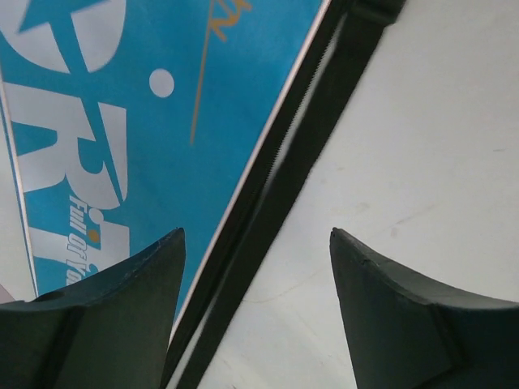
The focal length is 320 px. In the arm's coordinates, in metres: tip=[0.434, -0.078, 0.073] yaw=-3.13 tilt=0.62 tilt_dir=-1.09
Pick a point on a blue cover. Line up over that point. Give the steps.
Blue cover: pixel (141, 100)
Where the gripper would land: (287, 197)
Error right in the image ~ -0.090 m
Error up in the image ~ 0.059 m
Image right, in the arm's axes = (cos(yaw), sin(yaw)) = (cos(-3.13), sin(-3.13)) = (-1.000, -0.012)
Image up, in the arm's axes = (-sin(yaw), cos(yaw)) = (0.012, -1.000)
Move = error right * image right + error up * image up = -0.090 * (-1.000, -0.012) + 0.059 * (0.012, -1.000) = (0.091, -0.058) m
Goal = tip + move = (0.434, -0.078) + (0.091, -0.058) = (0.525, -0.136) m
Distance to move = sqrt(0.091**2 + (-0.058)**2) = 0.108 m
Lined up before the move (within 0.02 m)? 0.108 >= 0.02, so no
